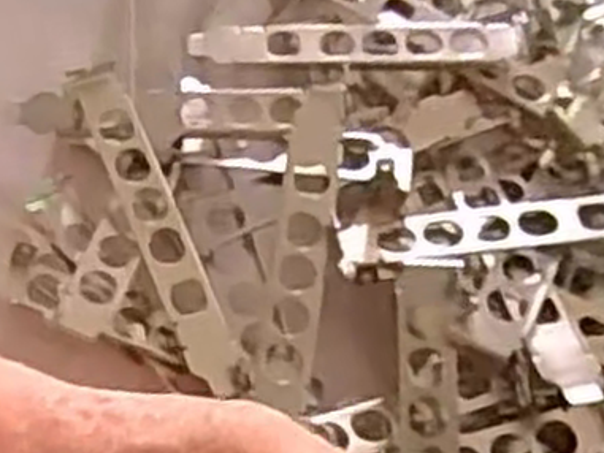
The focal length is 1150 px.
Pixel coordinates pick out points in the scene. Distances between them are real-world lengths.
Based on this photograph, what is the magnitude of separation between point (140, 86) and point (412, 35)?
0.332 feet

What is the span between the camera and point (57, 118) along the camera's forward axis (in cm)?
40.4

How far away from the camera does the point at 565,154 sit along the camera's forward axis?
1.417ft

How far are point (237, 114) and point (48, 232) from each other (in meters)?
0.08

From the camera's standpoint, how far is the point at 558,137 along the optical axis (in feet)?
1.42

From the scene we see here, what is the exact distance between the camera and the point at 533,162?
0.44 m

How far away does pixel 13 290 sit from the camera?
0.37 meters

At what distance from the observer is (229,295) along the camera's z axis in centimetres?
39.7

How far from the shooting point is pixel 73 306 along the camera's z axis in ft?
1.23

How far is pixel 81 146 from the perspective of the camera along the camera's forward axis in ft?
1.33

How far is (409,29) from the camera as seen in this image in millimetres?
437

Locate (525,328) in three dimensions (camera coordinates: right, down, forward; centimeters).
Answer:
(6.8, 3.2, 38.4)

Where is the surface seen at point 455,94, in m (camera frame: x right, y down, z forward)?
(0.053, -0.048, 0.431)

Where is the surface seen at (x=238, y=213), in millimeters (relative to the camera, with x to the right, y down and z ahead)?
(-23, -5, 402)
